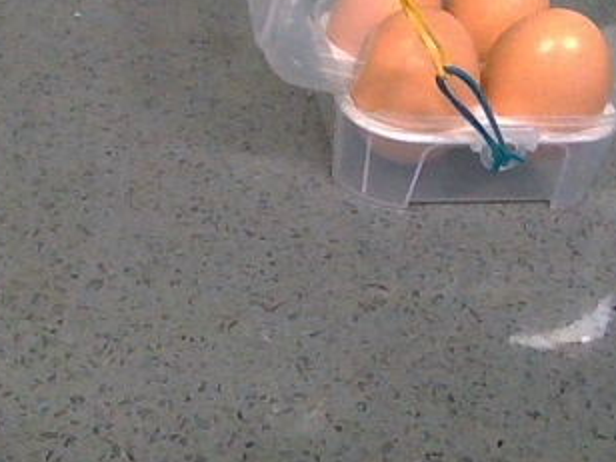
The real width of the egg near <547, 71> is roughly 3.9 cm.
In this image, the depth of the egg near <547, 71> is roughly 25.5 cm.
